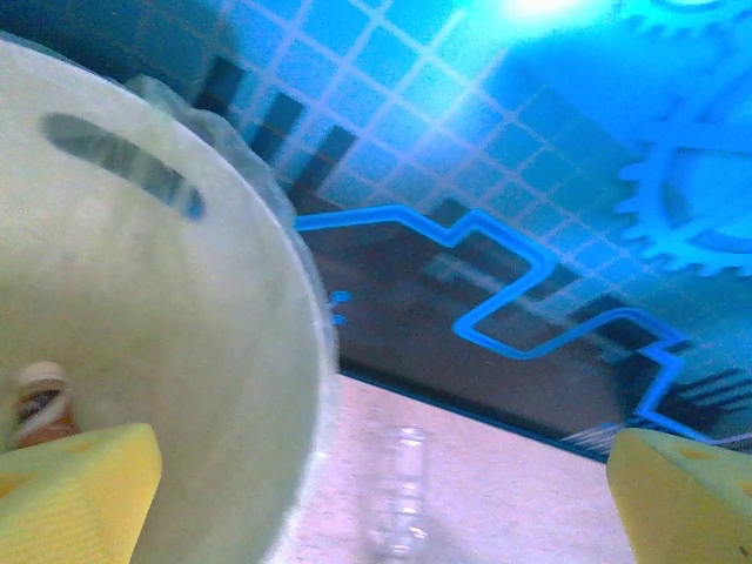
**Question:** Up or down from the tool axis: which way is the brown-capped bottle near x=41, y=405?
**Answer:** Go down.

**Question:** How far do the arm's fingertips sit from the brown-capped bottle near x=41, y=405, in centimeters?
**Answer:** Distance is 39.2 cm.

